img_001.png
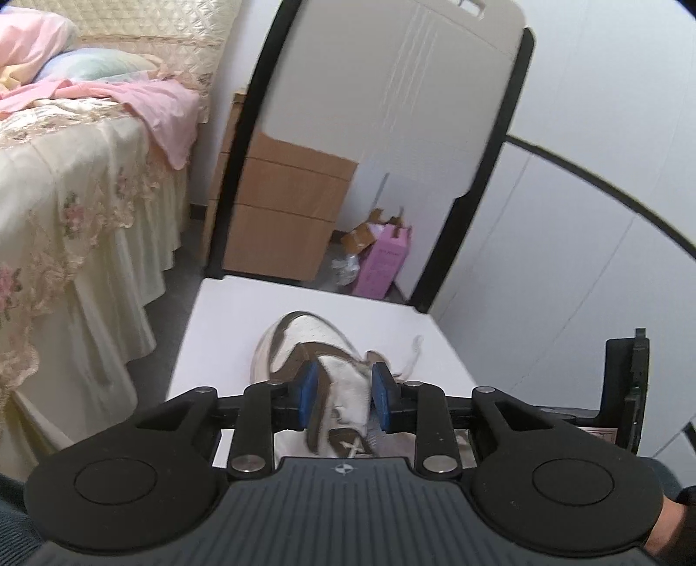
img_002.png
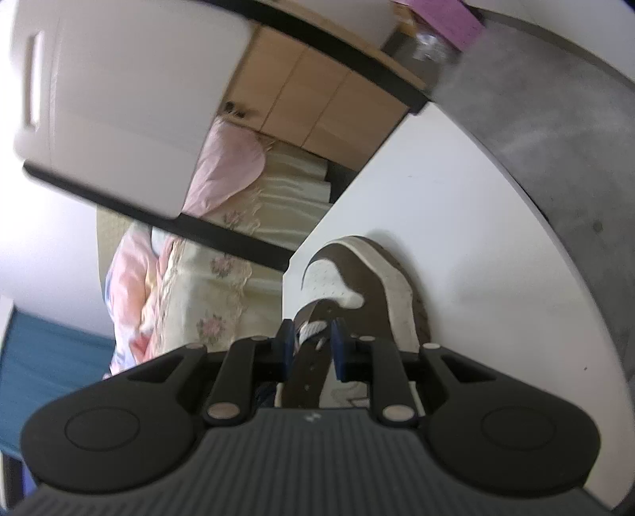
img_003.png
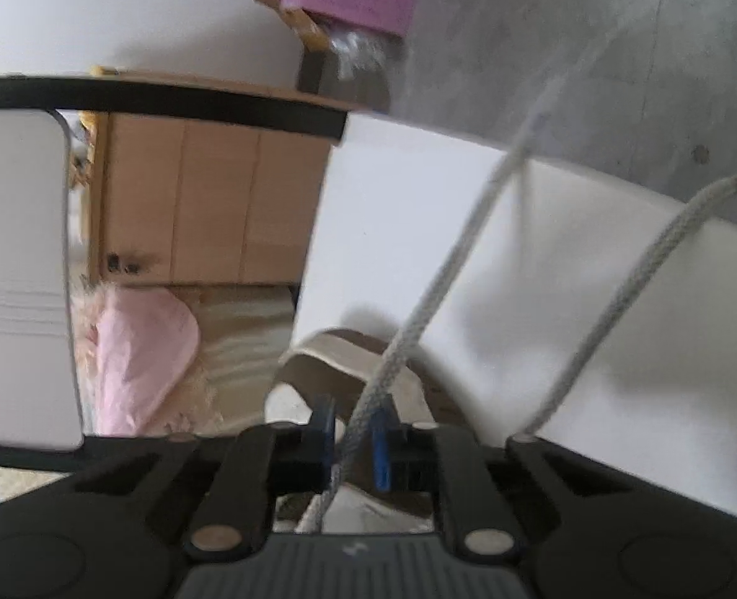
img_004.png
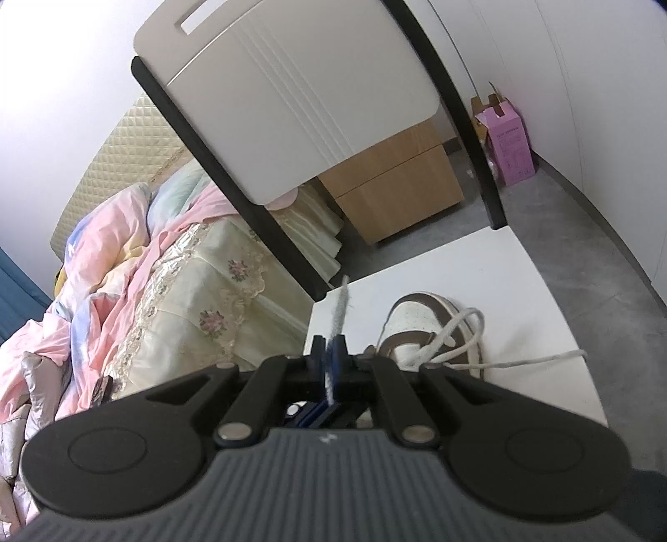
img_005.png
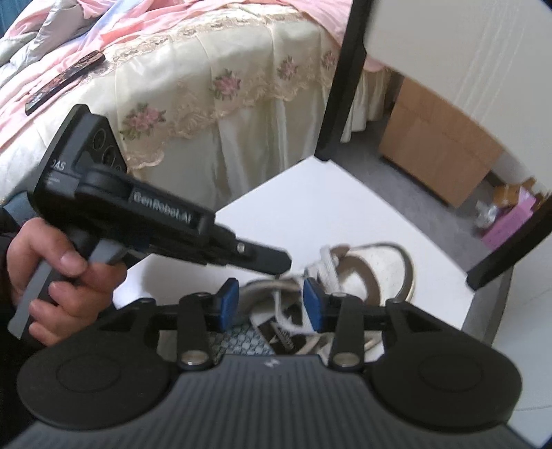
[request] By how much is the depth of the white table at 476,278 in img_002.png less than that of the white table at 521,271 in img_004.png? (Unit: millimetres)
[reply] 149 mm.
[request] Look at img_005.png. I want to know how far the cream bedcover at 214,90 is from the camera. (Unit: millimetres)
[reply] 372 mm.
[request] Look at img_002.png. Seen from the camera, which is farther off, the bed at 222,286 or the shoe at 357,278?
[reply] The bed.
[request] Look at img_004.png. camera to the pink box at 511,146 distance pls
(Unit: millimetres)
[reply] 854 mm.
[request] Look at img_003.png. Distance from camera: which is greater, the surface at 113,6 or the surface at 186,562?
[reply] The surface at 113,6.
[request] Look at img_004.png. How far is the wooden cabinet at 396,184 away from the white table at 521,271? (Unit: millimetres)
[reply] 698 mm.
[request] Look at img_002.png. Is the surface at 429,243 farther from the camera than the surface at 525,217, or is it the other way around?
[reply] The surface at 429,243.
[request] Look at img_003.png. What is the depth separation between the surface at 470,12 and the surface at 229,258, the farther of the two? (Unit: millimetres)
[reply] 170 mm.
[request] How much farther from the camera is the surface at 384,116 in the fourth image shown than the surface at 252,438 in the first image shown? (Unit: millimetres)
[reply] 268 mm.
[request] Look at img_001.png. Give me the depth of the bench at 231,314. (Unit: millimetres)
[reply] 350 mm.
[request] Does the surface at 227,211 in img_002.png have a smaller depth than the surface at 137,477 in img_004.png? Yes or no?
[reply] No.
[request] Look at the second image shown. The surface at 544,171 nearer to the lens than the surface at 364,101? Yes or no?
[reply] Yes.
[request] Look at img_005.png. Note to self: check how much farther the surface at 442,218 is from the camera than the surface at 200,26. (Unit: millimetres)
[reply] 495 mm.
